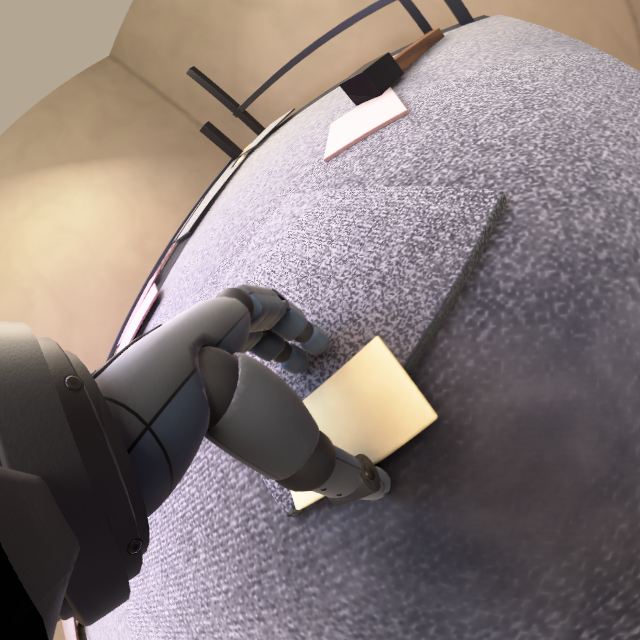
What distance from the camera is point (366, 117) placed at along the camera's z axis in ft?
1.271

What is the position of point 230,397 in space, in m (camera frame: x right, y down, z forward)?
(-0.023, 0.020, 0.068)

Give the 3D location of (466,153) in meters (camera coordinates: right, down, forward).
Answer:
(0.128, -0.146, 0.200)

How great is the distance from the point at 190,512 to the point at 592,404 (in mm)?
298

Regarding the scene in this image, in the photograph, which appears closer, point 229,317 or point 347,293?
point 229,317

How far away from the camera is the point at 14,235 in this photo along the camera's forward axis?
3.480ft

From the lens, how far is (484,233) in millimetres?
144

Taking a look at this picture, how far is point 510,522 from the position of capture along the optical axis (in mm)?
76

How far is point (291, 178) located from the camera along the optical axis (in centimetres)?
47.0

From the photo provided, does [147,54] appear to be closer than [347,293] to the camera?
No

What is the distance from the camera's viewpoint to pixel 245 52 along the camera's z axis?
144.3 centimetres

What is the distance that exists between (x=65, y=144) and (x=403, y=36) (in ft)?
8.250

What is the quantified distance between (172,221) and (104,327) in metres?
0.981

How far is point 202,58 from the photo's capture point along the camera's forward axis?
1.493 m

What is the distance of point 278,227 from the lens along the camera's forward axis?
34.8 centimetres

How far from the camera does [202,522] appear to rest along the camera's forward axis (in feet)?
0.613

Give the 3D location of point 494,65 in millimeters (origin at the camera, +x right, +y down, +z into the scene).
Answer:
(257, -375, 246)

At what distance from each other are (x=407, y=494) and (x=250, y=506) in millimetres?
115

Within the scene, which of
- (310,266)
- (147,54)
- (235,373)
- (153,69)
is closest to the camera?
(235,373)

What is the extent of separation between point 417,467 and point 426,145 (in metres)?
0.289

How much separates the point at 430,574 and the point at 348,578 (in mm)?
43

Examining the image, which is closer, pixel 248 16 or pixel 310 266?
pixel 310 266

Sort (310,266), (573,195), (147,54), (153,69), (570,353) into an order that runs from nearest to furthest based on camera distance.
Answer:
(570,353), (573,195), (310,266), (147,54), (153,69)
